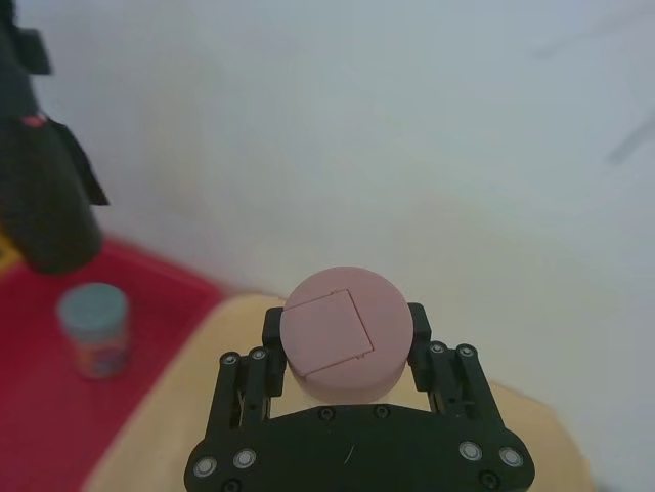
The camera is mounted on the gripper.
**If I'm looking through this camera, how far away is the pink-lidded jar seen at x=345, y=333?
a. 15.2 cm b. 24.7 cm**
a

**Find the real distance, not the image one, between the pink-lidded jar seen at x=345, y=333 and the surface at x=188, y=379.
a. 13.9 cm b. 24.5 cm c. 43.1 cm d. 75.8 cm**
b

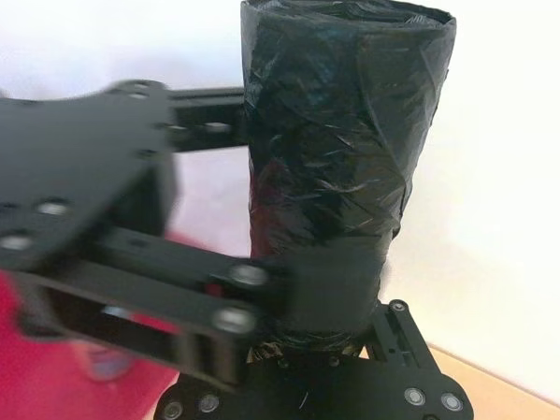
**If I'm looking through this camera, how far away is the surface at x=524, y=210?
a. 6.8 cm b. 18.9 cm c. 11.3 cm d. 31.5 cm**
b

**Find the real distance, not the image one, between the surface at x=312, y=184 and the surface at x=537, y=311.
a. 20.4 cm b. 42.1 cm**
a

